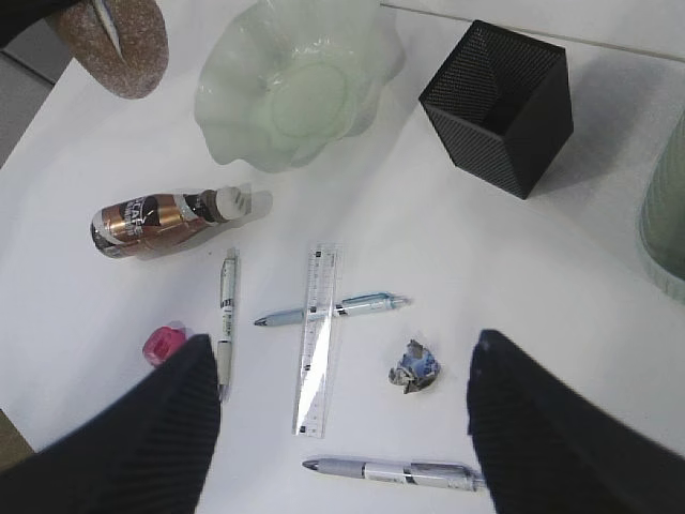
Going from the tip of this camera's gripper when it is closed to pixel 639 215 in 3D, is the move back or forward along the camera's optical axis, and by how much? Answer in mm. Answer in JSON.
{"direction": "forward", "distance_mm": 182}

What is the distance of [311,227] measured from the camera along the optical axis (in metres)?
0.515

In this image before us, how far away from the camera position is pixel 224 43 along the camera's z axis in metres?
0.597

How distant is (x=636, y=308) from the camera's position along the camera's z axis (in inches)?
14.57

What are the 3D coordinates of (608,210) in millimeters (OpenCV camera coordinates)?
(200, -20, 401)

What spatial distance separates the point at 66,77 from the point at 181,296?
0.477 m

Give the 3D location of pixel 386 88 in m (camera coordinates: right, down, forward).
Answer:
(0.043, -0.150, 0.533)

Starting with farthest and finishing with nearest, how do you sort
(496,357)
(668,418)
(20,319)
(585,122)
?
(20,319) > (585,122) > (668,418) > (496,357)

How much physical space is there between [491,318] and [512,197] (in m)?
0.103

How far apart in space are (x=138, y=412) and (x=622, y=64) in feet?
1.545

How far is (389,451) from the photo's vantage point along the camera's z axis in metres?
0.411

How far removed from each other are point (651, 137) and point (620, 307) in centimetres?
13.7

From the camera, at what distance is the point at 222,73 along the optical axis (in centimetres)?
59.4

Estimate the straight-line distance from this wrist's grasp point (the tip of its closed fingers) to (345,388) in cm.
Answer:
33.8

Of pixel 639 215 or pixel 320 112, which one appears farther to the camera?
pixel 320 112

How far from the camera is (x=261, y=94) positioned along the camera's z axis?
0.602 meters

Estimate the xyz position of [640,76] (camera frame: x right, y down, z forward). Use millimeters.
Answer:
(238, -129, 427)

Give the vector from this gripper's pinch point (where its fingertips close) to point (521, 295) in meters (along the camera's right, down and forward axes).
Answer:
(0.138, 0.020, 0.286)

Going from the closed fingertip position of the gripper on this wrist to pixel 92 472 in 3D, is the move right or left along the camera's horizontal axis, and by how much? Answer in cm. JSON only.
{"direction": "left", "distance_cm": 3.1}

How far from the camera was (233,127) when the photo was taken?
1.873ft

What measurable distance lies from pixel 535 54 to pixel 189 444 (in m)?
0.353

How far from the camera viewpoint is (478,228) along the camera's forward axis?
440 mm

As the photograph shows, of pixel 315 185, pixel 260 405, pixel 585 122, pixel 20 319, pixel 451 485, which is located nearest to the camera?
pixel 451 485

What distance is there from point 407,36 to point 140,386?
515mm

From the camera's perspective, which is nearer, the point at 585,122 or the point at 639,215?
the point at 639,215

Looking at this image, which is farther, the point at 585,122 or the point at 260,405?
the point at 260,405

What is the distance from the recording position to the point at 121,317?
59.1cm
